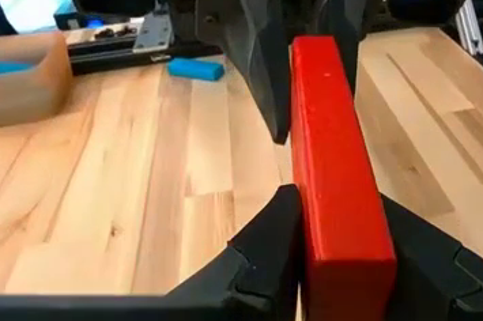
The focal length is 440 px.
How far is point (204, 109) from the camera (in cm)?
50.9
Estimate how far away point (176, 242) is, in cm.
34.9
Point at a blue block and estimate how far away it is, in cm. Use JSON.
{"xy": [187, 68], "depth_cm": 57.3}
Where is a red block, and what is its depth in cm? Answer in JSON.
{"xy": [347, 286], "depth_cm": 7.7}
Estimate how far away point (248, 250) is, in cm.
7.2
